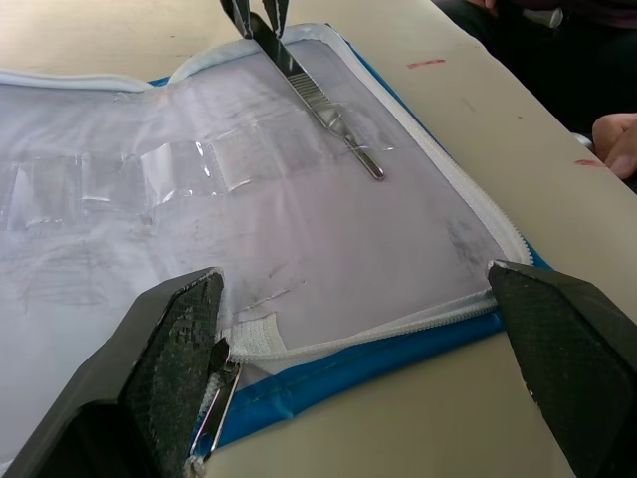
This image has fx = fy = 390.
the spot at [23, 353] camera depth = 3.5 in
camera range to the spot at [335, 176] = 4.9 in
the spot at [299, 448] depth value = 3.1 in
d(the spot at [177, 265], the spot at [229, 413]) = 1.7 in
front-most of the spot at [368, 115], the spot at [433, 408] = the spot at [433, 408]
